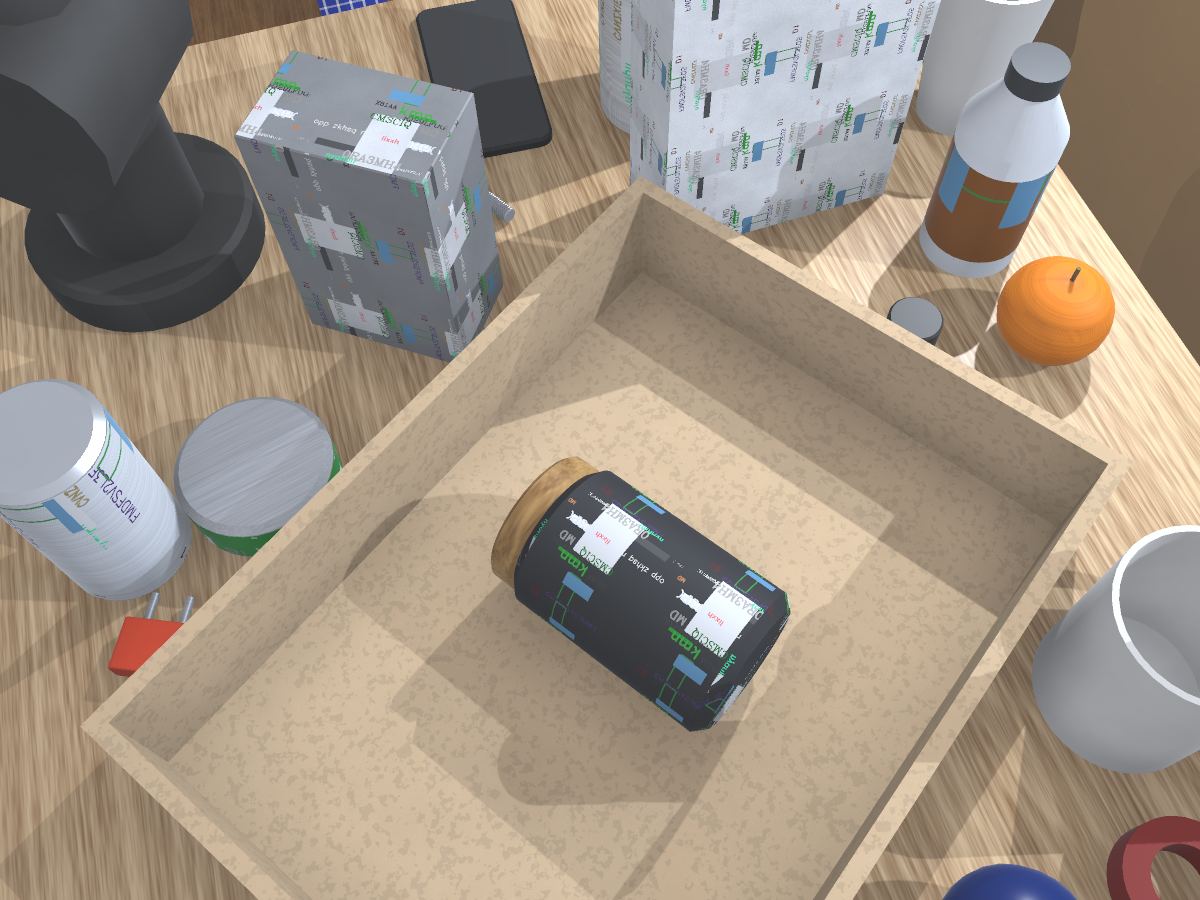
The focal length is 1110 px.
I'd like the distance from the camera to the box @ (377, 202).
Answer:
approx. 545 millimetres
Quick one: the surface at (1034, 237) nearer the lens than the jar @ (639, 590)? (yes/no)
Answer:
no
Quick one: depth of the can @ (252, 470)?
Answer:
approx. 586 millimetres
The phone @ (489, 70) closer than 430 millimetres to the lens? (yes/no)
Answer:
no
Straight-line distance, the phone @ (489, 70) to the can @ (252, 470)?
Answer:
approx. 346 millimetres
